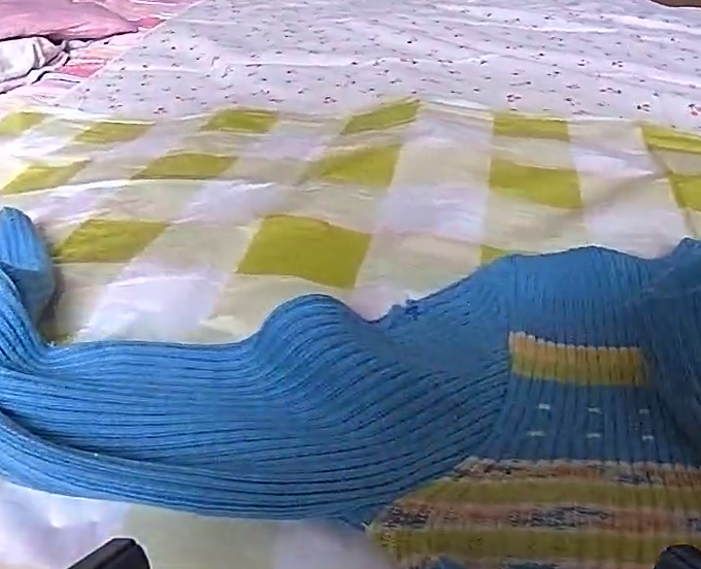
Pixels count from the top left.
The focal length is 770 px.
Query: How far does the camera sit from the checked bedspread near <312, 252>? Use meters. Number only.
Result: 0.374
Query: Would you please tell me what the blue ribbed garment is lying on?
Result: A green and white checked cloth.
Query: Please compute the straight-line distance between the checked bedspread near <312, 252> and the point at <140, 14>. Use meters. Number only.
Result: 0.794
Query: Checking: how far is the point at <140, 14> from my camera right now? Use meters. Number only.
Result: 1.018
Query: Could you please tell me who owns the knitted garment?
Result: Sorry, the photo can't show that.
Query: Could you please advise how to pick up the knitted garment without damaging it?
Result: Grip gently, avoiding pulling loose threads.
